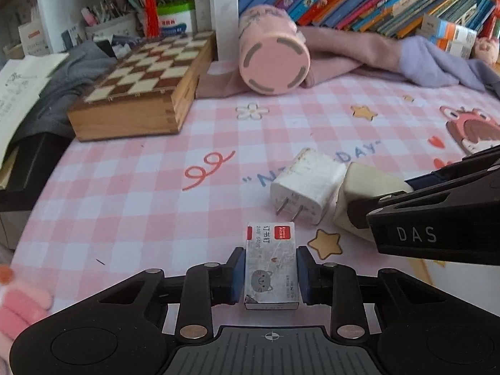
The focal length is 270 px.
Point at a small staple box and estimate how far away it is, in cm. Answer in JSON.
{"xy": [271, 285], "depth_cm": 13.8}
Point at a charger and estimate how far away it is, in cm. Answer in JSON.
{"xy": [307, 188], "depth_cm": 19.5}
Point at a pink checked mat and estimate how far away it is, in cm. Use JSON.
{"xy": [128, 199], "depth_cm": 21.9}
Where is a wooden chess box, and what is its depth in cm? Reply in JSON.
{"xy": [143, 84], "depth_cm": 27.1}
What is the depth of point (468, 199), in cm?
6.8
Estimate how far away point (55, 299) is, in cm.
14.7
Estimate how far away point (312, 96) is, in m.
0.343
